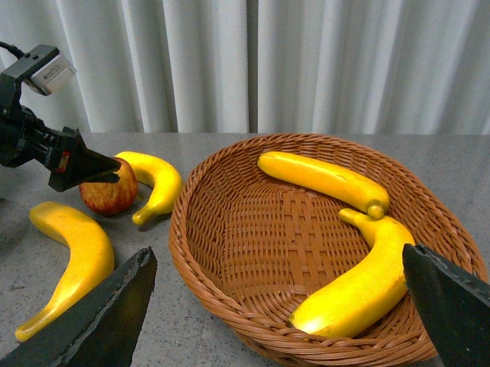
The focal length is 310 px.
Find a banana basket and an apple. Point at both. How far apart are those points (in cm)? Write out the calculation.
Banana basket: at (259, 241), depth ~ 32.8 cm
Apple: at (108, 199), depth ~ 37.0 cm
Difference in the image plane ~ 18.7 cm
Depth difference = 37.0 - 32.8 = 4.2 cm
Distance = sqrt(difference in the image plane**2 + depth difference**2) = sqrt(18.7**2 + 4.2**2) = 19.2 cm
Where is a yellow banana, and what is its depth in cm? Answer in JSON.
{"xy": [361, 296], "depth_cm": 22.0}
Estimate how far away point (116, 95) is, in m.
0.65
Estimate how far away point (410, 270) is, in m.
0.10
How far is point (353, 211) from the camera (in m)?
0.34
